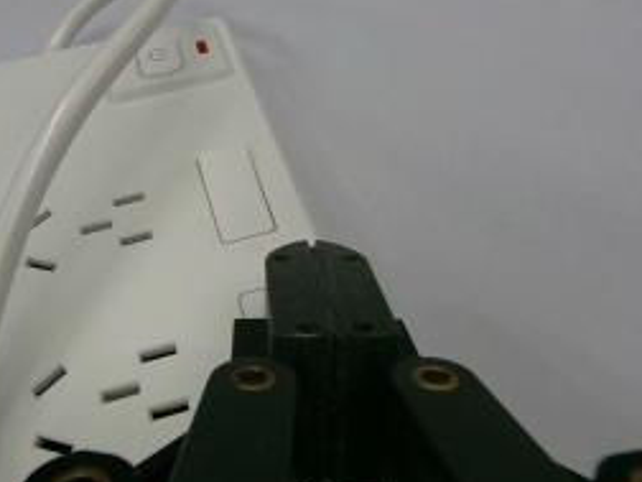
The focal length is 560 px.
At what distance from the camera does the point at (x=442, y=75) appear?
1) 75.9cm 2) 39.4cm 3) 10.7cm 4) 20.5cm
4

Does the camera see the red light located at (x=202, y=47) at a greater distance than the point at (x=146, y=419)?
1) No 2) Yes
2

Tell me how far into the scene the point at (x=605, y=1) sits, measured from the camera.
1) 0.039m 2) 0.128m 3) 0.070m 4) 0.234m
4

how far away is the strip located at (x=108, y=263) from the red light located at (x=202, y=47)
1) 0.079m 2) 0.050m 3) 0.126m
1

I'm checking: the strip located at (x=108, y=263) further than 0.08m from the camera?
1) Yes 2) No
1

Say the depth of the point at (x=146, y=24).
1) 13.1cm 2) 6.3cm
1

